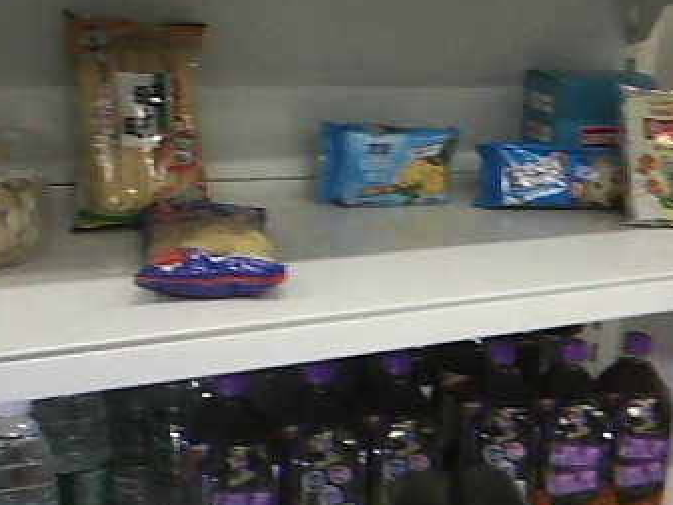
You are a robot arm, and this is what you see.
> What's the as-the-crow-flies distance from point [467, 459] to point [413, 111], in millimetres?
Approximately 412 mm
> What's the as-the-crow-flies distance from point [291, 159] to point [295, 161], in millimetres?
Approximately 5 mm
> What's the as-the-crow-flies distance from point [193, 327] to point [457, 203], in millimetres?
Approximately 450 mm
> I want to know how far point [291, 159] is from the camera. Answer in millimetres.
Approximately 1122 mm
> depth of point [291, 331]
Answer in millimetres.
Approximately 769 mm
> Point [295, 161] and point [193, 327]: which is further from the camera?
Point [295, 161]
